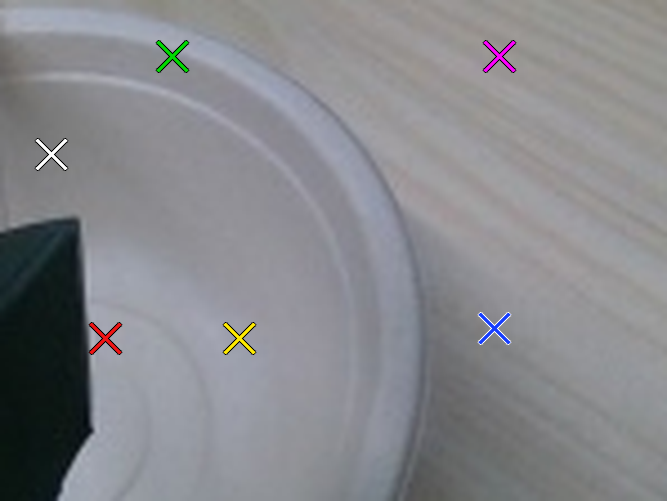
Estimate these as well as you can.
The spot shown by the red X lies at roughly 8 inches from the camera.
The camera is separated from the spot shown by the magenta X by 9 inches.
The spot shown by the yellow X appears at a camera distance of 7 inches.
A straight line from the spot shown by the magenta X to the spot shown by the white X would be 4 inches long.
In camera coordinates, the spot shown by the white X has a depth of 7 inches.
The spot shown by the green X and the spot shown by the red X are 2 inches apart.
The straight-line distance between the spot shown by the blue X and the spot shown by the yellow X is 2 inches.
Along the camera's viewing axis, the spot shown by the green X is 7 inches out.
